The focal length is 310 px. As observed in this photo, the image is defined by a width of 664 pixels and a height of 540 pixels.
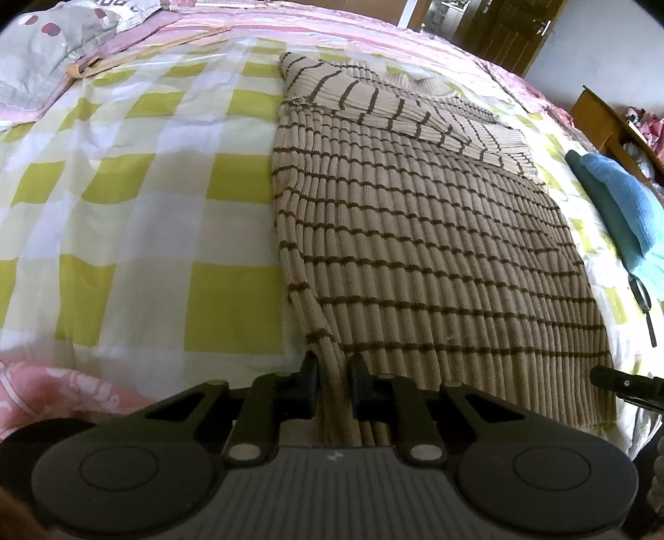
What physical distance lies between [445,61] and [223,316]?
3.053 ft

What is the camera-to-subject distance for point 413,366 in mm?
170

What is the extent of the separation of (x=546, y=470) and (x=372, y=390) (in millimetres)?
63

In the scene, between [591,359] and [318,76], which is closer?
[591,359]

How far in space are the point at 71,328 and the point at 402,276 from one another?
21.2 cm

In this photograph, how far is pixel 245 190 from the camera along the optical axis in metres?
0.21

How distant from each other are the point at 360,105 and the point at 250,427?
0.31 meters

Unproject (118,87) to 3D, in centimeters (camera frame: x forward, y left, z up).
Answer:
(25.4, 27.1, 25.2)

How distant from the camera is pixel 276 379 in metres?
0.10

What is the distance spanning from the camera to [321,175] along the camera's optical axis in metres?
0.23

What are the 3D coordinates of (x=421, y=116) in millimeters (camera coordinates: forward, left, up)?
(292, -96, 188)

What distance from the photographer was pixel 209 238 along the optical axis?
0.19 m

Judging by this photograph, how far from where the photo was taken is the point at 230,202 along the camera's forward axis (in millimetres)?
206

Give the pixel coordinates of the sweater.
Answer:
(415, 233)

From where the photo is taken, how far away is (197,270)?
174 mm

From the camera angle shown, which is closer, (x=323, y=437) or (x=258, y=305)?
(x=323, y=437)

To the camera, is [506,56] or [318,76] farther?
[506,56]

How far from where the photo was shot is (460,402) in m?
0.08
